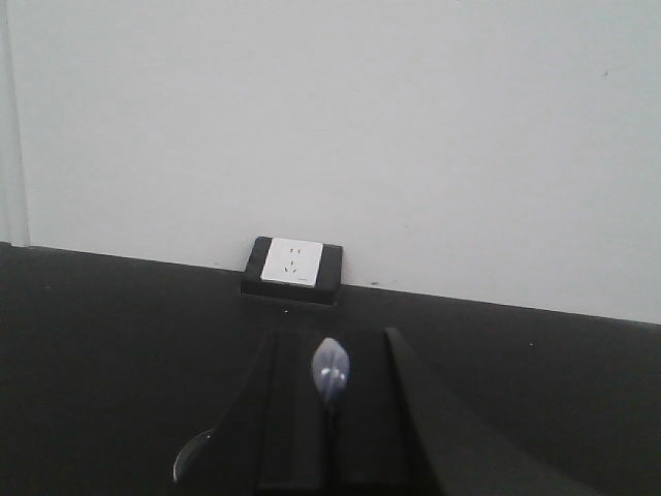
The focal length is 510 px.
Range to point (62, 401) (cm)? A rough figure will do. Leave out the unit.
50

What is the Euclidean distance between point (641, 178) and point (249, 303) (cm)? A rough figure will do. Leave out the unit.
59

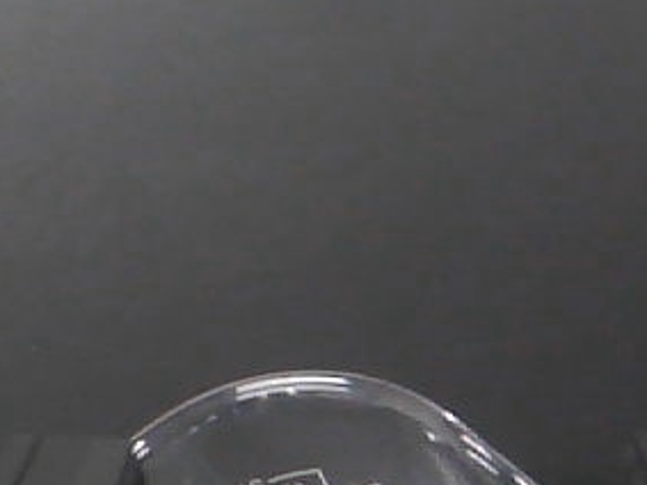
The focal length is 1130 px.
Range to point (565, 454) (cm)? A rough figure will do. Leave out the unit.
27

What is the Euclidean distance between point (545, 348) and point (8, 195) (cm)? A rough figure will do. Leave out the unit.
23

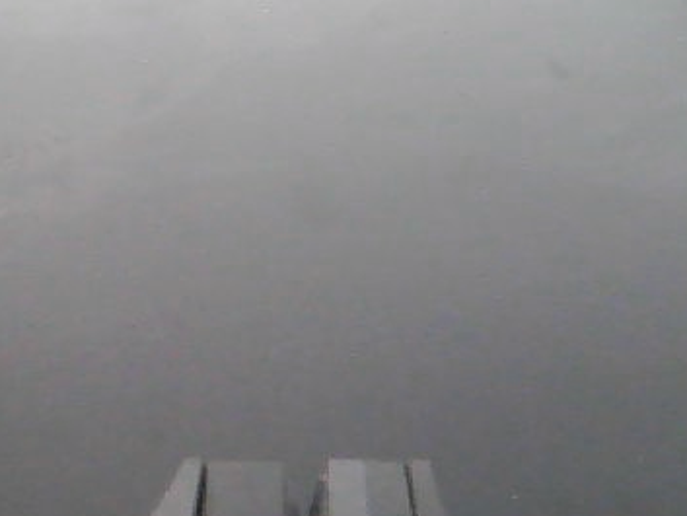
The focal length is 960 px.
Range to point (448, 168) (cm)? A rough figure will do. Leave out the unit.
46

What is the Euclidean distance between point (230, 442) and point (448, 168) (cm)? A rough figure will do. Leave out the unit.
20

